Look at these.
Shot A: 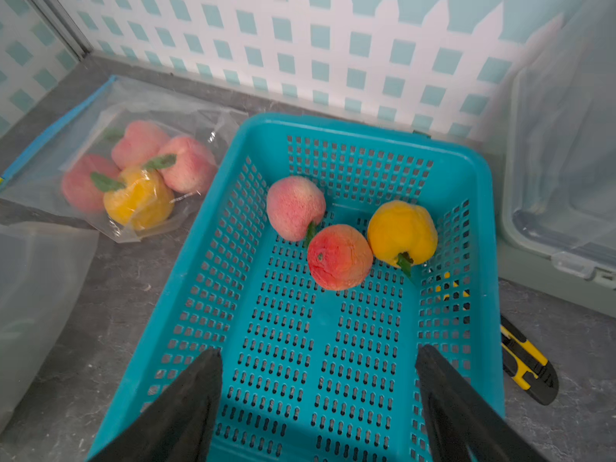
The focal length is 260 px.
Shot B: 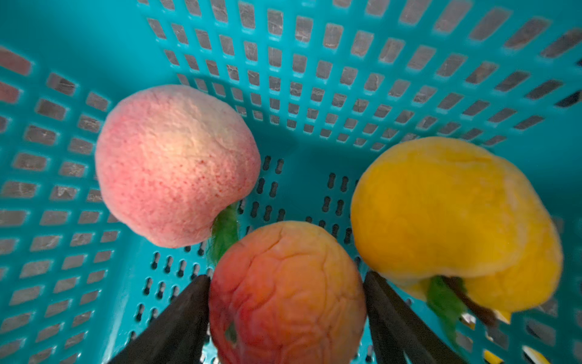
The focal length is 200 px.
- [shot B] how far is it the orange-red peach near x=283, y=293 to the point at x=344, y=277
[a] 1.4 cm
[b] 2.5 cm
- b
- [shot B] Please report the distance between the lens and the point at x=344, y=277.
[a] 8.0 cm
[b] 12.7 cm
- a
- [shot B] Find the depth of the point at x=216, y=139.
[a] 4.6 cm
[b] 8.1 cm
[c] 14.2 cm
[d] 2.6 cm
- b
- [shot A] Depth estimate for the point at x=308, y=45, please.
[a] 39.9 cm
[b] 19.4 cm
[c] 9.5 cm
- a
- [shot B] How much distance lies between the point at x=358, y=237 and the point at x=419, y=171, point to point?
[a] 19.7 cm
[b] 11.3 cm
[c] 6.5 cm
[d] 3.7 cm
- d
